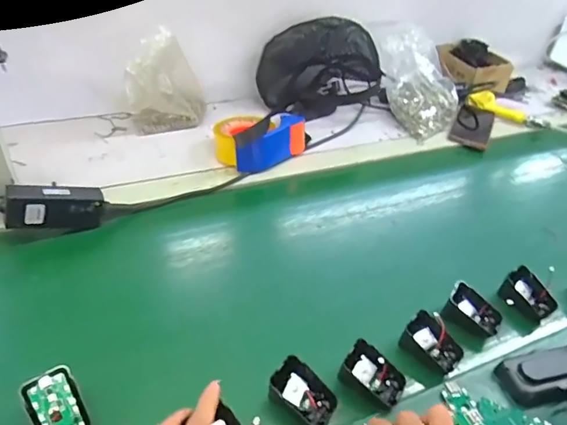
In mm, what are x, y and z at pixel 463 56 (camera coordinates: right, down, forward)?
(439, -381, 1114)

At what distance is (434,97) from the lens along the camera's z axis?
3.044ft

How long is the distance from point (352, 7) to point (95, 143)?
1.148 meters

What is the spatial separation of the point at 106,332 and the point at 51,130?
373mm

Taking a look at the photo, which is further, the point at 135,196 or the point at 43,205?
the point at 135,196

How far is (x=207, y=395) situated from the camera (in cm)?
38.5

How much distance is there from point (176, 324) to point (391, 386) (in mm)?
434

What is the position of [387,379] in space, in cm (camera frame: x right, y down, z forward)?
(11.0, 17.7, 48.3)

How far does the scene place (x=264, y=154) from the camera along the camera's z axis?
763 millimetres

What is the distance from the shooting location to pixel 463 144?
3.014ft

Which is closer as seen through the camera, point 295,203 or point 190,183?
point 190,183

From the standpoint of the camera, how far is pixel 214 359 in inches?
31.91

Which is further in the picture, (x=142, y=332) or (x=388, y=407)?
(x=142, y=332)

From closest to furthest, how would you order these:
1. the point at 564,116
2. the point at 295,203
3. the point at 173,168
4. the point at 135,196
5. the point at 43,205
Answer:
1. the point at 43,205
2. the point at 135,196
3. the point at 173,168
4. the point at 295,203
5. the point at 564,116

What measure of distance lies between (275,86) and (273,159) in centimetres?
25.8

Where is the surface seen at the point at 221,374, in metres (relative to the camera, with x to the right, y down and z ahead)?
(-0.110, 0.290, 0.813)

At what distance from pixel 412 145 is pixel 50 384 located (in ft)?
2.424

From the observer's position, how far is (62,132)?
0.822m

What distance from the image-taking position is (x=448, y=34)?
142.1 centimetres

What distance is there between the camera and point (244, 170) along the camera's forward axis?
0.758 meters

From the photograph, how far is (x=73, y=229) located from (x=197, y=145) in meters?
0.298

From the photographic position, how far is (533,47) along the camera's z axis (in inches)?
50.51

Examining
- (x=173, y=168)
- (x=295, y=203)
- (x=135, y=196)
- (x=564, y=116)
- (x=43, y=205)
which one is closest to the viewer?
(x=43, y=205)
